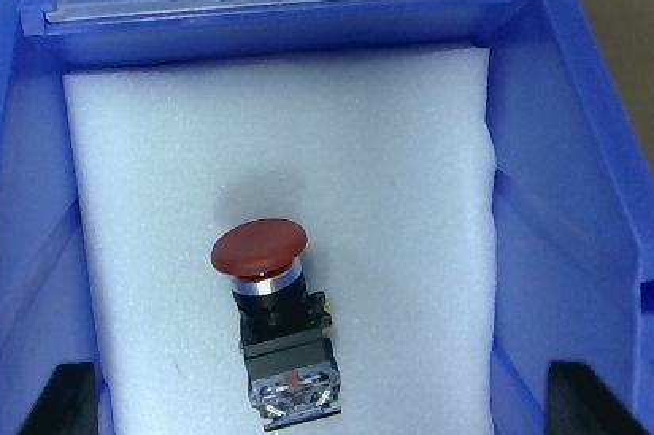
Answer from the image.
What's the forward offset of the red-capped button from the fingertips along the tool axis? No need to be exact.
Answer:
approx. 12 cm
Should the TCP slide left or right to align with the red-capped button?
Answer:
left
